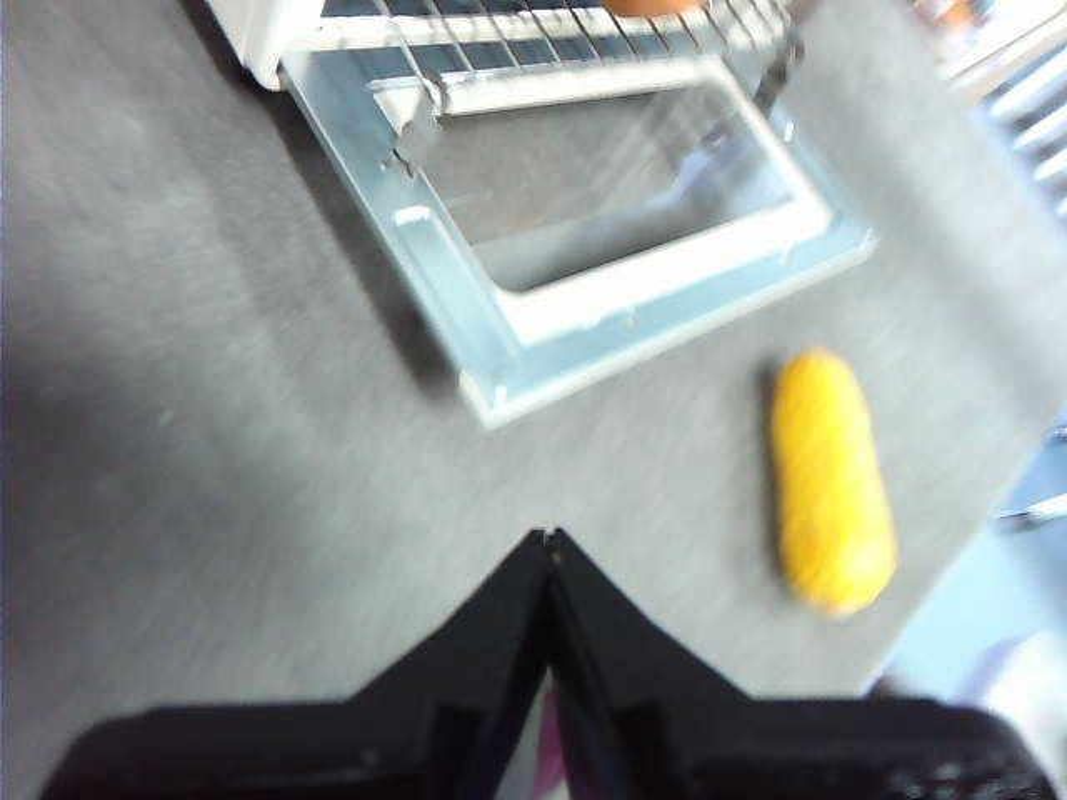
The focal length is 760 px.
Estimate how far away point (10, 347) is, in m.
0.241
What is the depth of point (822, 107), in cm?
56.7
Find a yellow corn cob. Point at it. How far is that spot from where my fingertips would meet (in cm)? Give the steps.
Where the fingertips would meet: at (552, 582), depth ≈ 12.3 cm
Yellow corn cob: at (839, 542), depth ≈ 34.1 cm
Forward = object depth - fingertip depth = 34.1 - 12.3 = 21.8 cm
Right of the fingertips ≈ 13.0 cm
Down from the fingertips ≈ 3.4 cm
Distance = √(forward² + right² + down²) = √(21.8² + 13.0² + 3.4²) = 25.6 cm
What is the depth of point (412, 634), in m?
0.268
